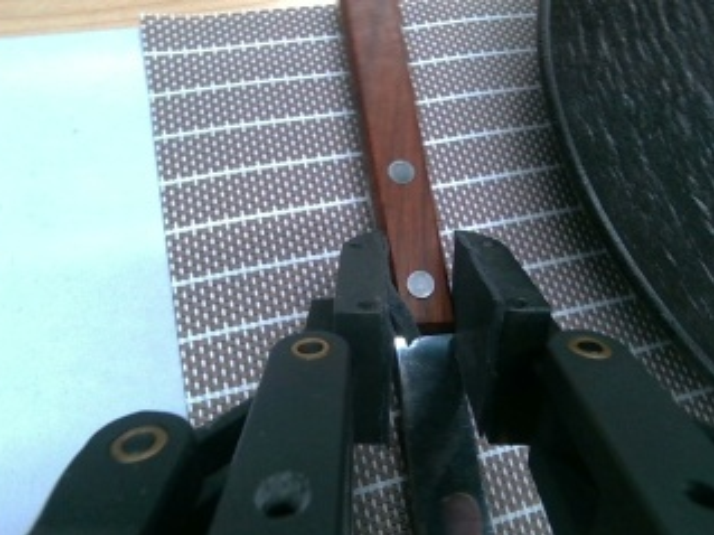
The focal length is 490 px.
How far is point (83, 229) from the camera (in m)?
0.11
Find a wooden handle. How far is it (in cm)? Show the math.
Position in the image: (404, 204)
Edges: (369, 170), (424, 160)
Size in pixels = √((424 − 369)² + (170 − 160)²) = 56 px
Real size ≈ 1.2 cm
Depth = focal length × real size / size in pixels = 490 × 1.2 / 56 = 10.5 cm
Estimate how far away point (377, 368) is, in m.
0.08
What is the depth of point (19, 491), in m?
0.09
